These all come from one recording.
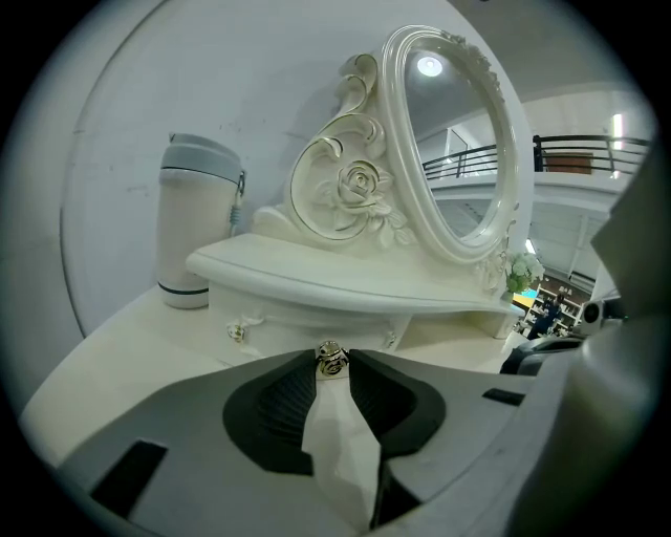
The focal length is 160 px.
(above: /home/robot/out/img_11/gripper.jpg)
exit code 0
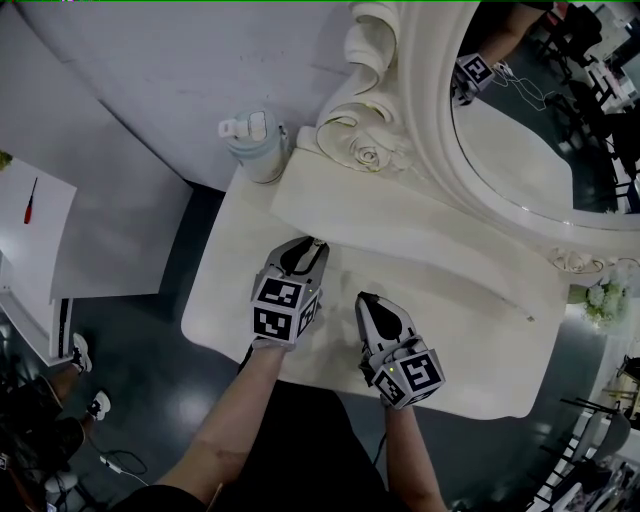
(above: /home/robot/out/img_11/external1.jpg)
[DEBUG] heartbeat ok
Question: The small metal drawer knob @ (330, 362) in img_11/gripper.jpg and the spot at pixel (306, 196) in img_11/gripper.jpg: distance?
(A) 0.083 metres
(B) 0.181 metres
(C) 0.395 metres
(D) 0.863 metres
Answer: (B)

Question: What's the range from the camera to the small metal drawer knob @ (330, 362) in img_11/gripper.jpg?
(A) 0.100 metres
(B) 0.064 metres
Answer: (A)

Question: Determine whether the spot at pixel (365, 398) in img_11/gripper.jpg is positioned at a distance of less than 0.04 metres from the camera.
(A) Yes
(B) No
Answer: (B)

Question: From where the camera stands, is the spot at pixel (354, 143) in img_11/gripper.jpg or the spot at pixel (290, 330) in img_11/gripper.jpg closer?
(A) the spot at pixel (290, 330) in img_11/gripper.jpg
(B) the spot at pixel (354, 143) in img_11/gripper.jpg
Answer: (A)

